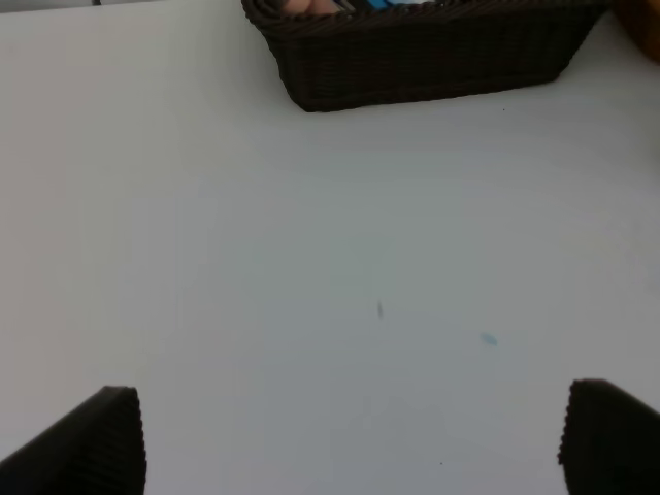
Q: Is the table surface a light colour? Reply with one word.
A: Yes
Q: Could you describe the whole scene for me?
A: A pale, mostly empty tabletop fills the view, with a couple of small bluish marks on it. A dark woven basket with some items inside sits at the top, and part of an orange-brown object shows in the top right corner. Two dark gripper fingers reach in from the bottom corners.
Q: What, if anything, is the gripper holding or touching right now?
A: The gripper doesn't appear to be holding anything, as the space between its fingers is empty.
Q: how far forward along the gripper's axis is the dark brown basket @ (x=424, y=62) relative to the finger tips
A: around 13.8 in
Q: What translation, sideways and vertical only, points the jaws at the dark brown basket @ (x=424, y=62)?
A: 2.4 in right and 1.0 in up
